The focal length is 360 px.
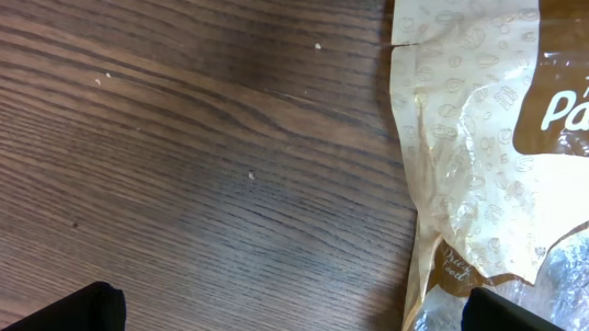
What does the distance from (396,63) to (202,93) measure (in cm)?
8.1

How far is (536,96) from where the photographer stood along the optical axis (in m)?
0.114

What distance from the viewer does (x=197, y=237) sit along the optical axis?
17.9cm

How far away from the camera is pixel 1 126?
0.567 feet

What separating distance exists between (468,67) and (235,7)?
0.089 m

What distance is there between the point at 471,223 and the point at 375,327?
0.287 ft

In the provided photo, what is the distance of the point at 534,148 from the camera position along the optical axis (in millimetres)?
119

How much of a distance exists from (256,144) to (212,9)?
0.187ft

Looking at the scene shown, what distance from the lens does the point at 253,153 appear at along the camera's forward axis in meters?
0.160

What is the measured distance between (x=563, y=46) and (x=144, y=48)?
0.152 metres

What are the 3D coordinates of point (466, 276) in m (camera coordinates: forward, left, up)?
(0.137, -0.067, -0.043)

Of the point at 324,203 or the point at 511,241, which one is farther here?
the point at 324,203

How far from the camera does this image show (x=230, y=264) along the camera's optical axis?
18.2cm

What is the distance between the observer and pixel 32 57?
0.159 metres

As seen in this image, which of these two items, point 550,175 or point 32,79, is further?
point 32,79

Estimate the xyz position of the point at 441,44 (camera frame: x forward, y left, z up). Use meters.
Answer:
(0.125, -0.051, 0.042)

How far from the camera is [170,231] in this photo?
0.590 ft

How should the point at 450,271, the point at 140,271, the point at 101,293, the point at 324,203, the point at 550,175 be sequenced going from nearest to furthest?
the point at 101,293 < the point at 550,175 < the point at 450,271 < the point at 324,203 < the point at 140,271

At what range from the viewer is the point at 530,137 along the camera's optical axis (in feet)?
0.389

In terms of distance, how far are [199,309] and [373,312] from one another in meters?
0.095

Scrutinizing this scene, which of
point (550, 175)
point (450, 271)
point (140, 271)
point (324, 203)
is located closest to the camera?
point (550, 175)

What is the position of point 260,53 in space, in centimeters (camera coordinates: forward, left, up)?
(14.5, 1.4, 4.5)
